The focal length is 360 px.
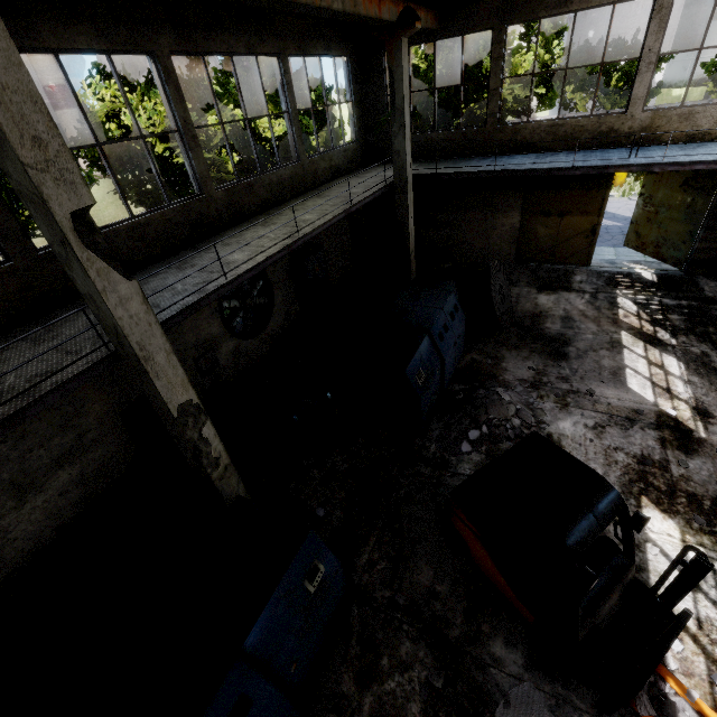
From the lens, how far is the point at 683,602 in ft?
16.9

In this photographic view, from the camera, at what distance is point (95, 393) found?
711 cm

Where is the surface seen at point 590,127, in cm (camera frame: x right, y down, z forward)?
(740, -737, 1141)

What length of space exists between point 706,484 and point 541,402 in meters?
3.08

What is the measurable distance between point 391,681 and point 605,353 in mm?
9107

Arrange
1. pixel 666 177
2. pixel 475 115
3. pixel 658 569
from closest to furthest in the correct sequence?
pixel 658 569 < pixel 666 177 < pixel 475 115

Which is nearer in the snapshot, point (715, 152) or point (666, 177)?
point (715, 152)

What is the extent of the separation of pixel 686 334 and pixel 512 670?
32.6ft

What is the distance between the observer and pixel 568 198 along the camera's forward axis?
13023 millimetres

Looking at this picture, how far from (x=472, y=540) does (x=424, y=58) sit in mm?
26842

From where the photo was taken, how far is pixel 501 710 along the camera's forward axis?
4504 millimetres

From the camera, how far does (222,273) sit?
22.0ft

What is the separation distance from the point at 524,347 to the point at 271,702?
953 cm

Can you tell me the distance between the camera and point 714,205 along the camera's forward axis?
36.8 ft

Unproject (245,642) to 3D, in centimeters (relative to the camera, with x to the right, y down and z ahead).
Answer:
(-124, 313, 395)

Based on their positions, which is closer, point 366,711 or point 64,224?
point 64,224

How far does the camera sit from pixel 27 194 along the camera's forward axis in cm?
361

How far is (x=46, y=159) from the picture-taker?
3.50m

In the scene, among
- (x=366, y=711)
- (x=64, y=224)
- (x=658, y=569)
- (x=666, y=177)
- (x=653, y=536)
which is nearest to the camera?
(x=64, y=224)

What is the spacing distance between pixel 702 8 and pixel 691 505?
4251 inches

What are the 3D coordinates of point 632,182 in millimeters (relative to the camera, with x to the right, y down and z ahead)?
(17836, -11490, 23344)

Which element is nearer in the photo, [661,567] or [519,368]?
[661,567]

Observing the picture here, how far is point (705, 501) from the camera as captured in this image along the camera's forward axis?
6254 millimetres
